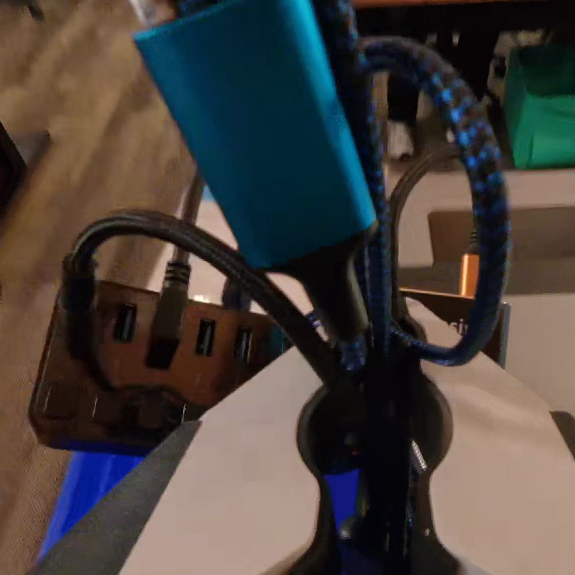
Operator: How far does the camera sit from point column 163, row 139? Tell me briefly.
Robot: Looks like 255 centimeters.
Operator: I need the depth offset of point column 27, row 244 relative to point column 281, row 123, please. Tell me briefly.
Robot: Point column 27, row 244 is farther by 207 centimeters.
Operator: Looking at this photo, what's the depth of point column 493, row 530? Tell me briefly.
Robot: Approximately 7 centimeters.
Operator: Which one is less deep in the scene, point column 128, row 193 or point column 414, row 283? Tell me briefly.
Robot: Point column 414, row 283 is nearer the lens.
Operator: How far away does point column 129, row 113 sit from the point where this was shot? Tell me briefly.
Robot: I'd estimate 276 centimeters.
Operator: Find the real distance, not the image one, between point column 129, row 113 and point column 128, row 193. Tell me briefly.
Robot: My estimate is 63 centimeters.
